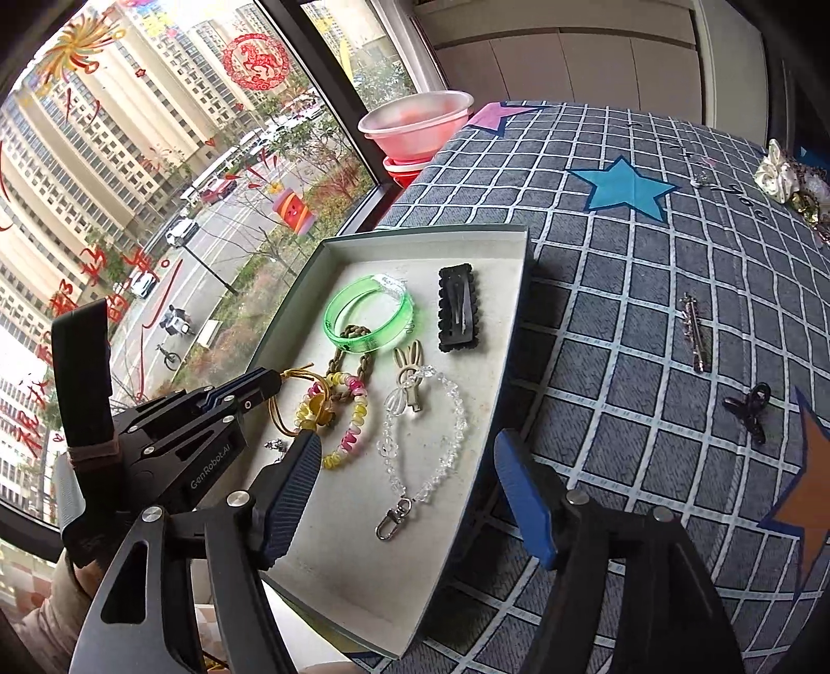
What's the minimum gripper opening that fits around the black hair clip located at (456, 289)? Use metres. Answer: 0.029 metres.
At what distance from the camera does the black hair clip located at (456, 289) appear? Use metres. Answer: 0.239 metres.
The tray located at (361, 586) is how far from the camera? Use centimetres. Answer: 16.1 centimetres.
